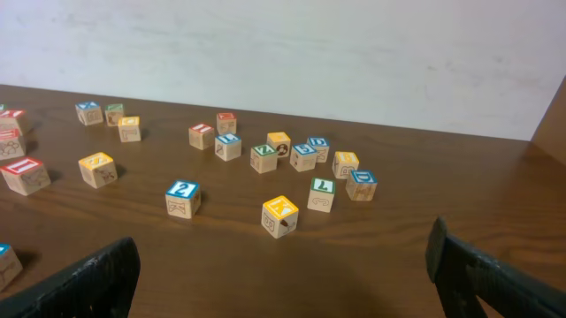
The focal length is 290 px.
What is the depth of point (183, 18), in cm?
53.4
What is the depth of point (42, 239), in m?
0.288
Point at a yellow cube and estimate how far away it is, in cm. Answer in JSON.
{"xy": [279, 215], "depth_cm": 31.1}
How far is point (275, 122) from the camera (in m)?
0.585
